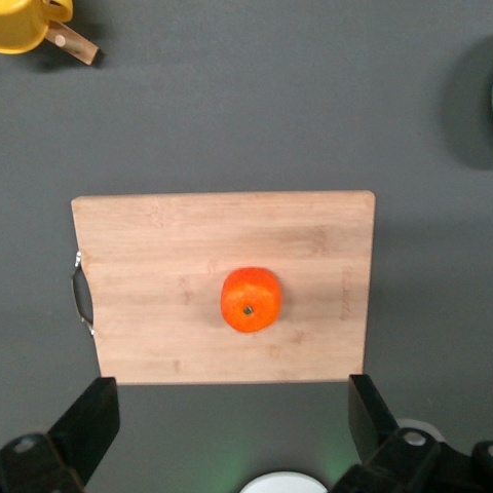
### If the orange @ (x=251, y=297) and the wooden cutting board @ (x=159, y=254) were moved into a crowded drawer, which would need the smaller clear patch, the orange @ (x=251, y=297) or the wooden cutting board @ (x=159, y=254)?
the orange

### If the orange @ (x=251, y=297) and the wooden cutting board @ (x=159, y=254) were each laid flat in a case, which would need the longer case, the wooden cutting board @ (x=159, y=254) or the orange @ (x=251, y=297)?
the wooden cutting board

